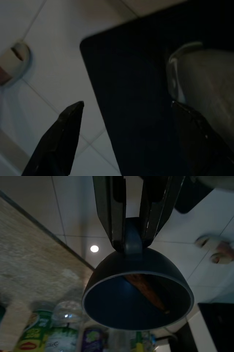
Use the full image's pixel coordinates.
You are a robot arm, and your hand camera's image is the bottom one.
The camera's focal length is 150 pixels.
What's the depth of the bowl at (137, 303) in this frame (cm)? Its depth is about 16 cm.
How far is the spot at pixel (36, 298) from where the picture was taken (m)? Roughly 0.33 m from the viewpoint.
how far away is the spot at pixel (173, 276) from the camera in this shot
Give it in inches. I'd estimate 3 in.
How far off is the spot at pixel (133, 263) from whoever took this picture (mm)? About 84 mm.
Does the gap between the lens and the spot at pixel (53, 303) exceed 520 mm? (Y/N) N.
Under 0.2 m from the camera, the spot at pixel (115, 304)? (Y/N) Y.
